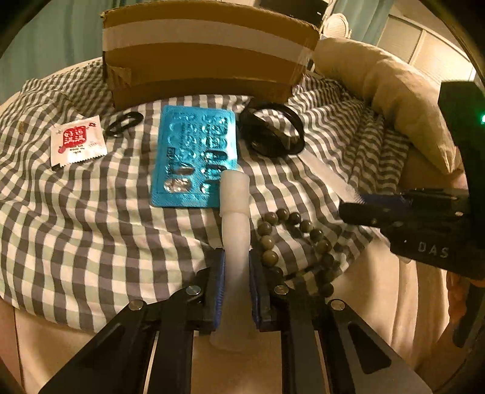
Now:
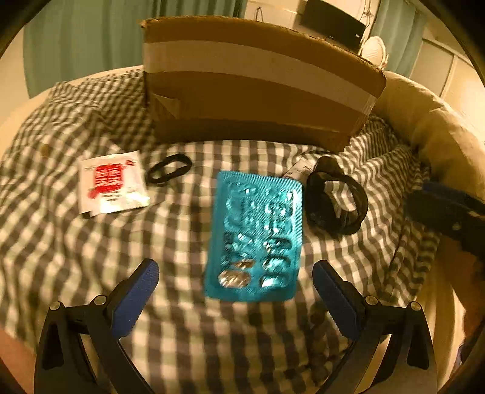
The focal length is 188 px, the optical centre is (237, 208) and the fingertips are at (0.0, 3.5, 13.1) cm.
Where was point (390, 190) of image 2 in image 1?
[339, 131]
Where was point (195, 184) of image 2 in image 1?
[145, 132]
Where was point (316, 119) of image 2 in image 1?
[252, 72]
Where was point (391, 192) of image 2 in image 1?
[340, 132]
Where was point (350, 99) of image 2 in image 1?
[284, 52]
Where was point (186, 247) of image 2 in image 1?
[136, 176]
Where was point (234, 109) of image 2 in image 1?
[177, 71]
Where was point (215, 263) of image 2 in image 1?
[159, 175]
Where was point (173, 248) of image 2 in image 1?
[125, 177]
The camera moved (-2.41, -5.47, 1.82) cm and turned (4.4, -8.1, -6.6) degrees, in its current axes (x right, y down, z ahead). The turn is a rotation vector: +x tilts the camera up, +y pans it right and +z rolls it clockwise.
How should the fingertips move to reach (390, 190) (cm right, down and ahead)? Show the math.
Match in image 1: (339, 131)
Lens distortion: too large to triangulate
Depth ≈ 20.8 cm
Right of the camera ≈ 22.5 cm
Down from the camera ≈ -2.6 cm
Offset = (right, down, depth) - fingertips = (22.5, -2.6, 20.8) - (0.0, 3.5, 13.1) = (22.5, -6.1, 7.7) cm
Is that point where the fingertips would close? no
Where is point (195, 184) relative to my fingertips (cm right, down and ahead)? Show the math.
Match in image 1: (145, 132)
Lens distortion: too large to triangulate
Depth ≈ 16.9 cm
Right of the camera = (x - centre x) * depth / focal length = (195 - 237) * 16.9 / 188 = -3.8 cm
Down from the camera = (y - centre y) * depth / focal length = (184 - 208) * 16.9 / 188 = -2.2 cm
Offset = (right, down, depth) - fingertips = (-3.8, -2.2, 16.9) - (0.0, 3.5, 13.1) = (-3.8, -5.7, 3.8) cm
Is that point where the fingertips would close? no
